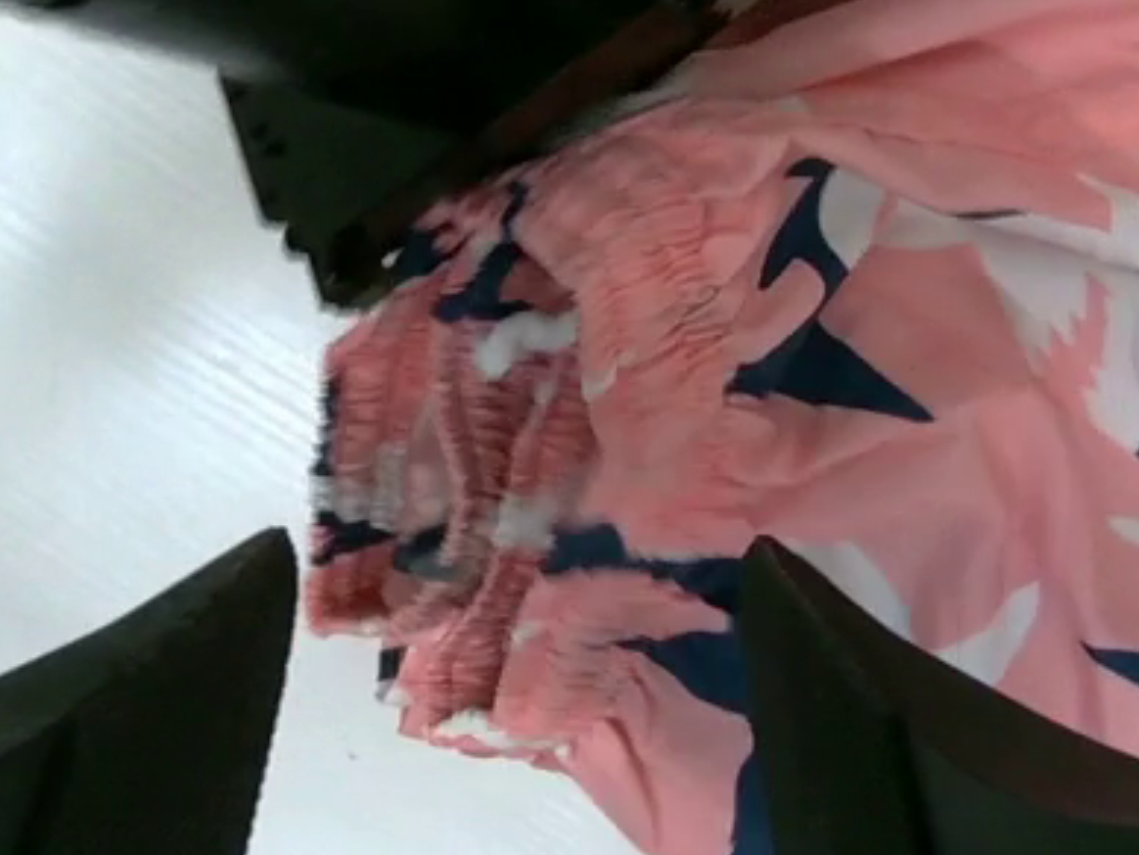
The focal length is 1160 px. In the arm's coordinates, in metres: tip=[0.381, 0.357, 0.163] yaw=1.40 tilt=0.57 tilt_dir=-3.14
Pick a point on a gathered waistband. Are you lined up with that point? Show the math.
Gathered waistband: at (503, 448)
Going straight down, the gripper lands at: (572, 400)
Offset right in the image ≈ -0.013 m
Offset up in the image ≈ -0.011 m
Image right, in the arm's axes = (cos(yaw), sin(yaw)) = (cos(1.40), sin(1.40)) = (0.170, 0.985)
Image up, in the arm's axes = (-sin(yaw), cos(yaw)) = (-0.985, 0.170)
Move = offset right × image right + offset up × image up = -0.013 × (0.170, 0.985) + (-0.011) × (-0.985, 0.170) = (0.009, -0.015) m
New position = tip + move = (0.381, 0.357) + (0.009, -0.015) = (0.390, 0.342) m
Length of the move = √(0.009² + (-0.015)²) = 0.017 m
Lined up (within 0.02 m)? 0.017 < 0.02, so yes
